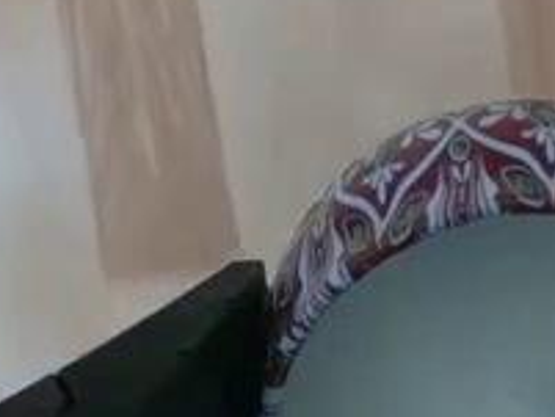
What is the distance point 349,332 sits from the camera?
9.6 centimetres

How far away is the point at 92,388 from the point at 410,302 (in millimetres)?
34

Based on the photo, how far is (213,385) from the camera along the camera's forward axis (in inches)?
3.47

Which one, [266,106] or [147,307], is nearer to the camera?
[266,106]

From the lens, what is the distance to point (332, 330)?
0.316 feet

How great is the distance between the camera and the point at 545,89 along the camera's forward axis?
21.9 centimetres

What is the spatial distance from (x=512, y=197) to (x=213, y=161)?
0.182 meters

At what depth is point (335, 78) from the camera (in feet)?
0.795

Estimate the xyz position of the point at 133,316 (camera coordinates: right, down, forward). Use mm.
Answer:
(-41, 31, 280)

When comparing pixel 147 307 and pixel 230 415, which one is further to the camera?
pixel 147 307

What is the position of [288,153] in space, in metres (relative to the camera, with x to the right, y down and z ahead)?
(0.004, -0.015, 0.251)

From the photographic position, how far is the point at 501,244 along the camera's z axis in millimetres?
91

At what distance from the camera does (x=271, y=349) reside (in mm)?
98

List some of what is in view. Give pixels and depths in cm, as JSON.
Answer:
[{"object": "patterned candle tin", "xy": [531, 376], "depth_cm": 9.5}]

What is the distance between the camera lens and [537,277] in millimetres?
91

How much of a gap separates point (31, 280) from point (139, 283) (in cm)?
3.7

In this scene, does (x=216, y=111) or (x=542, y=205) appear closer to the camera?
(x=542, y=205)
